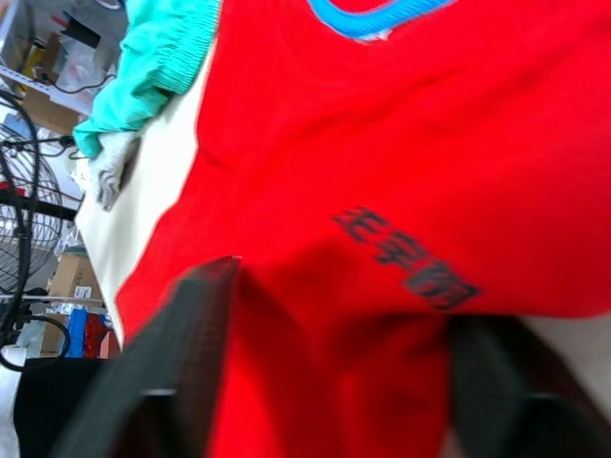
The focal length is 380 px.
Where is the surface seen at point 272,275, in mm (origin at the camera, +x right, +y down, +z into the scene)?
(-8, 12, 91)

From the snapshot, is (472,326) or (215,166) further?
(215,166)

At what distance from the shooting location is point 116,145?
1.298 ft

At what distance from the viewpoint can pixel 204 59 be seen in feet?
0.981

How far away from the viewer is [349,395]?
0.269ft

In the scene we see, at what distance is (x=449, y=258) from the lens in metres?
0.063

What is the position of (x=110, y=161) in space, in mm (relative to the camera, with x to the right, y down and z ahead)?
(-208, -69, 395)

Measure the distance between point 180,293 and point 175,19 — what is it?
1.047 ft

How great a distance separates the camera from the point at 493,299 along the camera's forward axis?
0.063m

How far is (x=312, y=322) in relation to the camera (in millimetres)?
85

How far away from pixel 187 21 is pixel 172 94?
0.064 m

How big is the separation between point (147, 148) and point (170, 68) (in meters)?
0.088

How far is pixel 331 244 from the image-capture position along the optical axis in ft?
0.259

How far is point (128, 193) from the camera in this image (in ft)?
1.258

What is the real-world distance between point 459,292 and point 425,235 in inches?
0.45

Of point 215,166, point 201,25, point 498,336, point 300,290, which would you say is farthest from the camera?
point 201,25

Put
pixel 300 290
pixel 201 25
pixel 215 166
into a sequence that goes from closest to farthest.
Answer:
1. pixel 300 290
2. pixel 215 166
3. pixel 201 25

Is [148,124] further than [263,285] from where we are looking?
Yes

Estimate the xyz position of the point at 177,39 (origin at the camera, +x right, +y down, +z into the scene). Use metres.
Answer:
(-0.107, -0.156, 0.309)

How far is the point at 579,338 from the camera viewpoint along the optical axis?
2.49 inches

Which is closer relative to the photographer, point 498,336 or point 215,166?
point 498,336

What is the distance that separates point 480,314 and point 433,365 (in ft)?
0.054

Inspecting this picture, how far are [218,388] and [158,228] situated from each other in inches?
7.41
